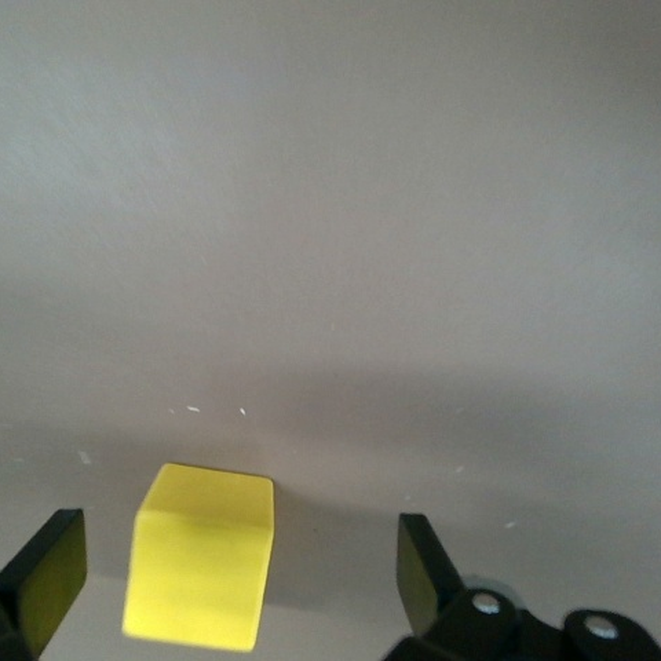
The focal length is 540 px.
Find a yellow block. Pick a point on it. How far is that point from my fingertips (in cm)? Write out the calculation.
Where the fingertips would meet: pixel (246, 526), depth ≈ 16.4 cm
Yellow block: pixel (201, 576), depth ≈ 19.5 cm
Ahead = object depth - fingertip depth = 19.5 - 16.4 = 3.1 cm
Right of the fingertips ≈ -1.9 cm
Down from the fingertips ≈ 3.0 cm
Total distance = √(ahead² + right² + down²) = √(3.1² + (-1.9)² + 3.0²) = 4.7 cm
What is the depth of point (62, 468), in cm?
23.9
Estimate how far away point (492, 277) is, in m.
0.226
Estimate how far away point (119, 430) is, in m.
0.236
